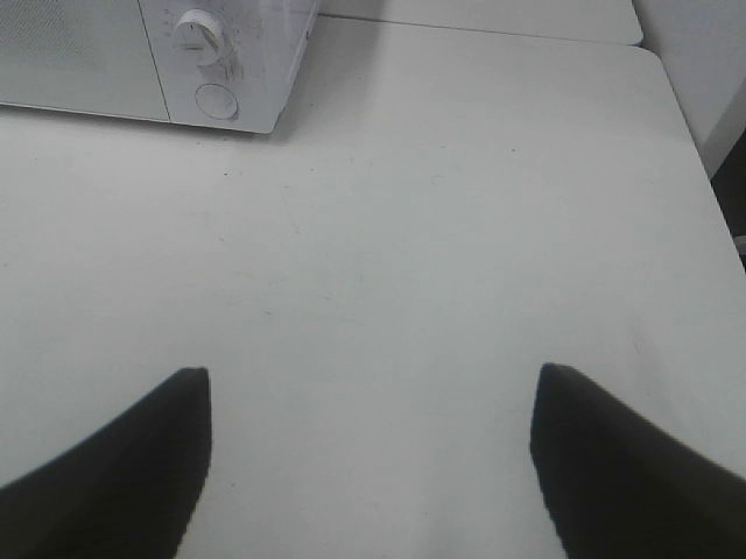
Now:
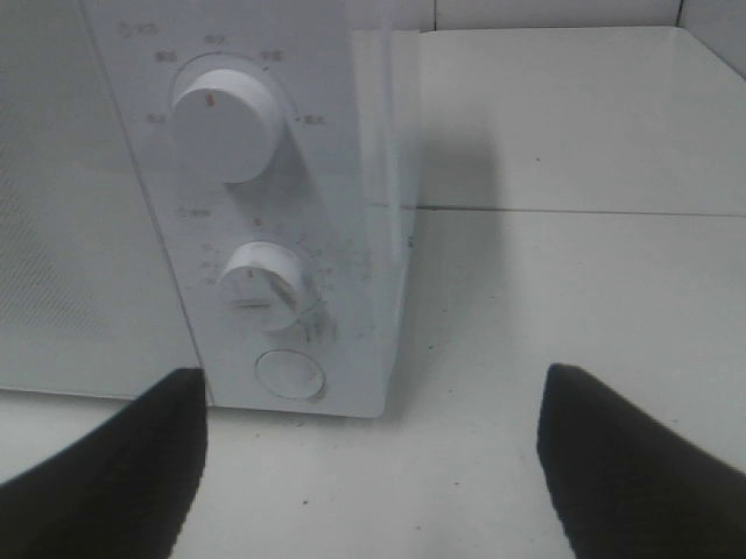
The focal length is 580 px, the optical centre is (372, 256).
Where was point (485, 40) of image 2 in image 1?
out of view
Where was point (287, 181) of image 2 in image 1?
out of view
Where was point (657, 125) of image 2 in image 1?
out of view
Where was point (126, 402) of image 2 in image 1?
[113, 121]
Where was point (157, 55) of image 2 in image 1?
out of view
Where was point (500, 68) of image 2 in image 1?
out of view
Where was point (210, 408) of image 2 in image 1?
[170, 124]
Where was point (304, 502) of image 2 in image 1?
[226, 174]
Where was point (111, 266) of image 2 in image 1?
[106, 20]
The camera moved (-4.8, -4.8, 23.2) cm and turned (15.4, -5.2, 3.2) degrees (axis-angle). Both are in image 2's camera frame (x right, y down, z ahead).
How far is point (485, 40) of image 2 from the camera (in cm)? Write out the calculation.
In image 1: out of view, so can't triangulate
Depth ≈ 96.6 cm
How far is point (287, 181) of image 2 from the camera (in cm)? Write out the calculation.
In image 1: out of view, so can't triangulate
Depth ≈ 22.9 cm
